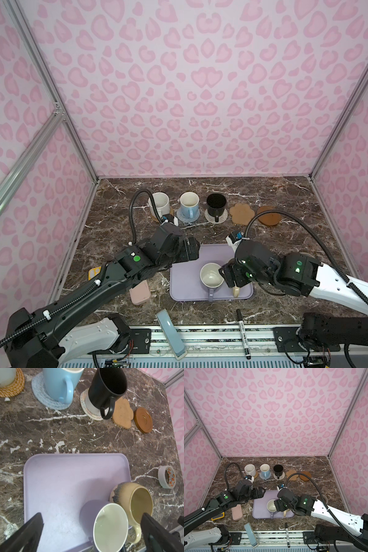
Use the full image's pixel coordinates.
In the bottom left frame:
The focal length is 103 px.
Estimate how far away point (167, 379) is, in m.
0.628
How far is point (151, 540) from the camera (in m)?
0.081
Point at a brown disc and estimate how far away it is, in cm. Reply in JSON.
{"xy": [143, 420], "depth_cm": 44.4}
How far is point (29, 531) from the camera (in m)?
0.074
